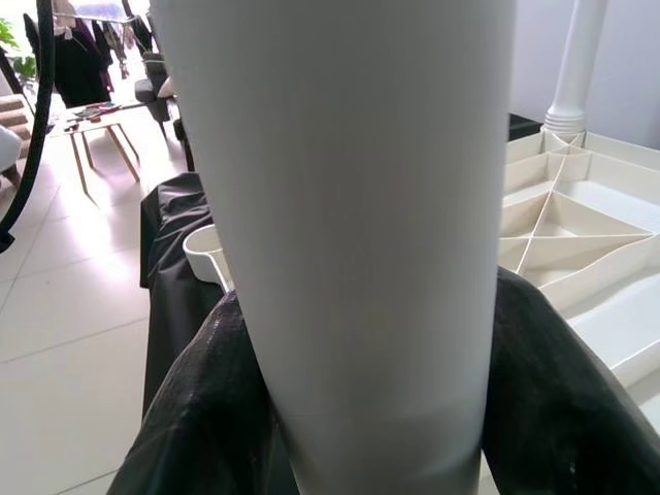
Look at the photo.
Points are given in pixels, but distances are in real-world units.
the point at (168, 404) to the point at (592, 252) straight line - 38 cm.
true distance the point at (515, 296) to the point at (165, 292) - 35 cm.
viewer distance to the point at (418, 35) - 5 cm.
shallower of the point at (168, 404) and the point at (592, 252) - The point at (168, 404).
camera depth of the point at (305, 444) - 6 cm.
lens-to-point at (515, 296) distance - 7 cm.
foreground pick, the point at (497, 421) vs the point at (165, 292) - The point at (497, 421).
